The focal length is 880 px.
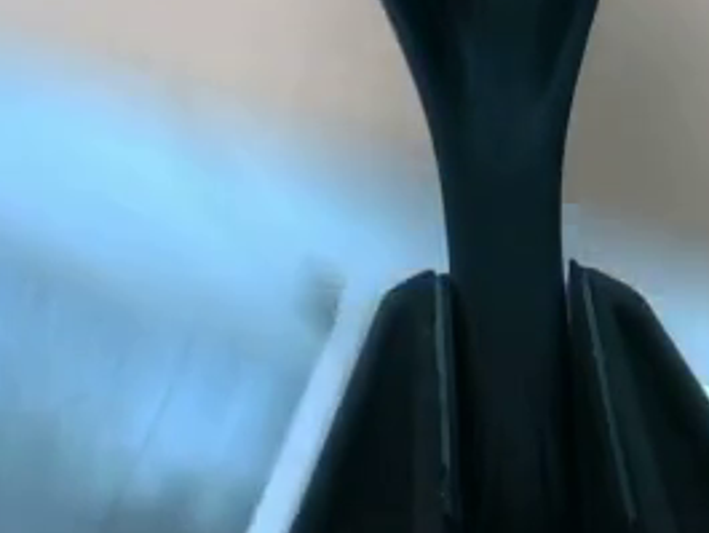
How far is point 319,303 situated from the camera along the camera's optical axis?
8.75 inches

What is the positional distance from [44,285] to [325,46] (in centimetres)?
9.9

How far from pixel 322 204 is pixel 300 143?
17mm

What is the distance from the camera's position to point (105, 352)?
0.781ft

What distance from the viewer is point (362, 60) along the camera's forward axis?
0.23m

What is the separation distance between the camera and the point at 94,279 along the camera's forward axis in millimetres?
241

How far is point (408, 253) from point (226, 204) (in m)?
0.05

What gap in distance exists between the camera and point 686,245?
0.20m

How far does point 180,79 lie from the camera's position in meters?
0.24

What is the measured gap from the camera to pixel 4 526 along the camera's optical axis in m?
0.24

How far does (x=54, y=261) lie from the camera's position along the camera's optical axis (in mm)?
244

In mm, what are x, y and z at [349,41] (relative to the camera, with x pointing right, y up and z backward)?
(-1, 59, -235)

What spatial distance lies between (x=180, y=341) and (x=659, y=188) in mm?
128

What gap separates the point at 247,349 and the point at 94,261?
1.91 inches

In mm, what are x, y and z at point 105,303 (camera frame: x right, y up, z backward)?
(-65, -10, -239)

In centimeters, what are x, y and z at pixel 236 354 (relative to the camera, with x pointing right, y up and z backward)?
(-3.0, -2.3, -22.9)

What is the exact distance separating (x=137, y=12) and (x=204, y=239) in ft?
0.22

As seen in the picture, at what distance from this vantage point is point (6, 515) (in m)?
0.24
